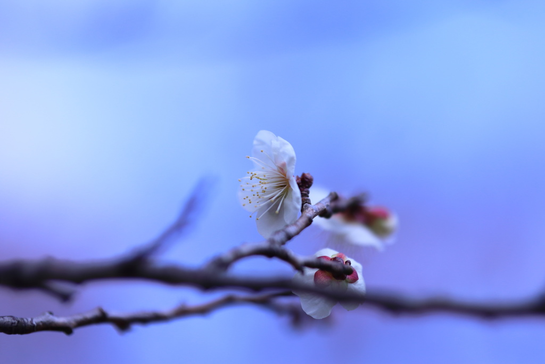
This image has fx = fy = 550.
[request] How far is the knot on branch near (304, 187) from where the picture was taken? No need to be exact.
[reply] 12 cm
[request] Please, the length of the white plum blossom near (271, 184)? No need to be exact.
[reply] 2 cm
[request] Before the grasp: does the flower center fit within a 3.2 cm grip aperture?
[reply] yes
